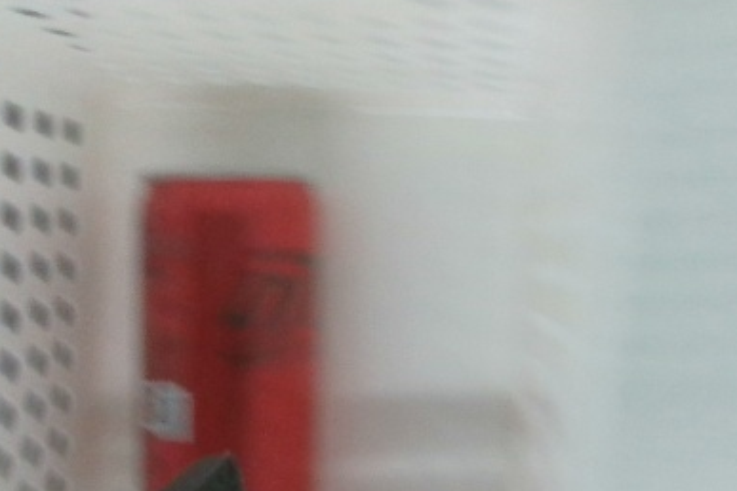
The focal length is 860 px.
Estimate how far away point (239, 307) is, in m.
0.259
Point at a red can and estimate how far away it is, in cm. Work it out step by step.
Position in the image: (227, 225)
Opposite edges: (145, 389), (313, 389)
Span in pixels = 313 - 145 = 168 px
Physical span ≈ 5.0 cm
Distance = focal length · physical span / span in pixels = 860 · 5.0 / 168 = 25.6 cm
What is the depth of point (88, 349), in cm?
31.8
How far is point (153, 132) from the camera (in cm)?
32.7
